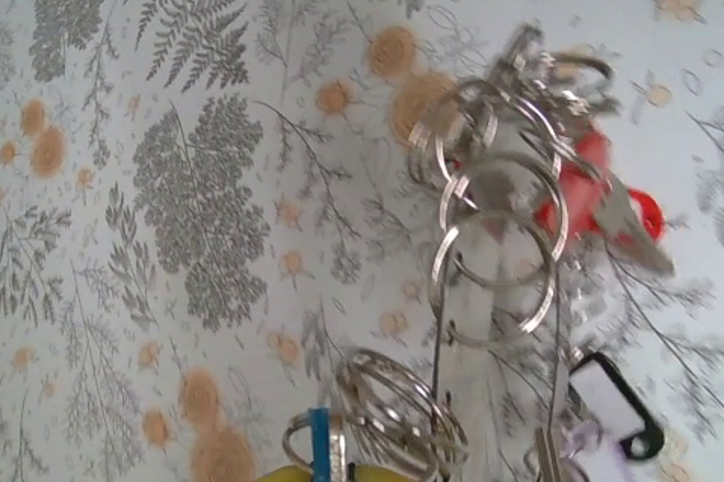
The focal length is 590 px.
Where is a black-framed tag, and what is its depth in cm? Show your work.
Position in the image: (614, 404)
Edges: (599, 423), (635, 395)
Span in pixels = √((635 - 599)² + (423 - 395)²) = 46 px
True span ≈ 1.7 cm
Distance from the camera = focal length × true span / span in pixels = 590 × 1.7 / 46 = 21.8 cm
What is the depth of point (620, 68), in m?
0.250
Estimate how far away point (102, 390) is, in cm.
38.7
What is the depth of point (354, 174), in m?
0.310
